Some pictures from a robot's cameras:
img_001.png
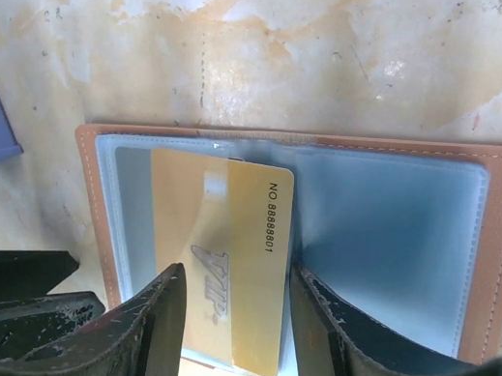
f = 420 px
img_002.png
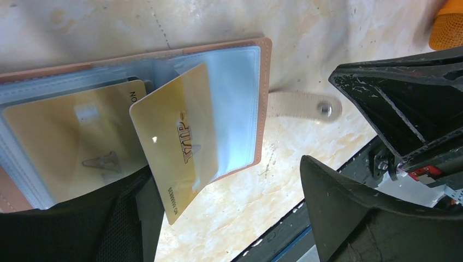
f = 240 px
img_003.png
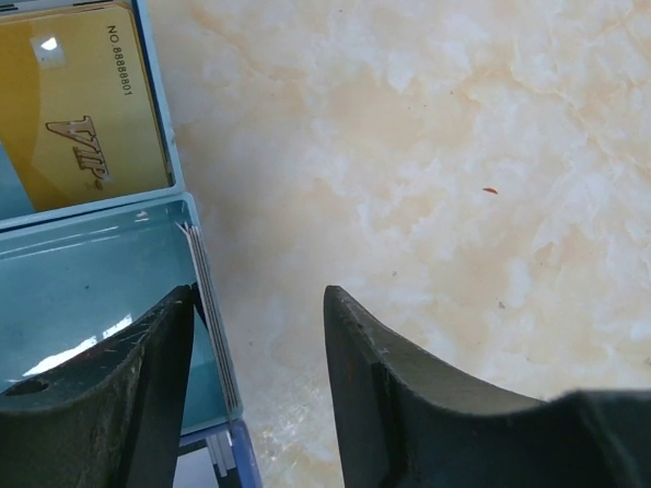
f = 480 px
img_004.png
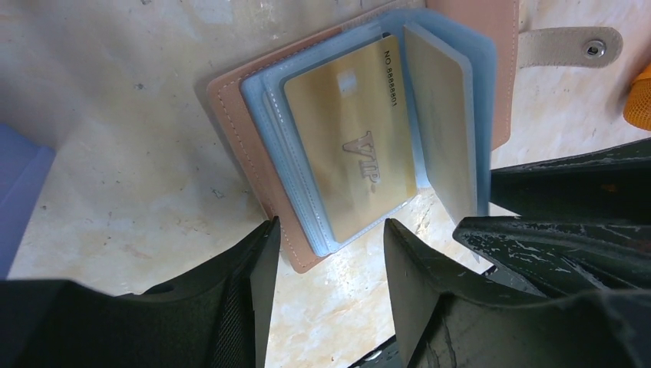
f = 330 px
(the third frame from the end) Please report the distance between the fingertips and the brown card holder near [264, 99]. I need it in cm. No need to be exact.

That's about 5 cm.

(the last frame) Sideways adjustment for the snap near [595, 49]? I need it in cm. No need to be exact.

14 cm to the right or so.

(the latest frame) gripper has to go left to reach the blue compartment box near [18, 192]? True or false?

True.

